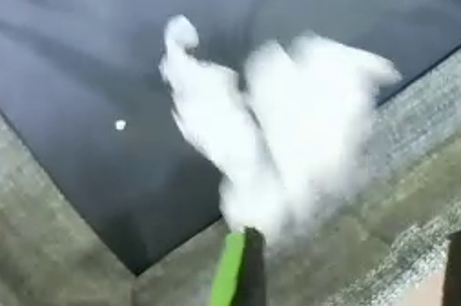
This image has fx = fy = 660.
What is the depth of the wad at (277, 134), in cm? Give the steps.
True size ≈ 8.5 cm
Opposite edges: (174, 118), (363, 148)
Size in pixels = √((363 − 174)² + (148 − 118)²) = 191 px
Distance = focal length × true size ÷ size in pixels = 660 × 8.5 ÷ 191 = 29.4 cm
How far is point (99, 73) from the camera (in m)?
0.256
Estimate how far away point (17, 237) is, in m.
0.249
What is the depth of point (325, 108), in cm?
28.8
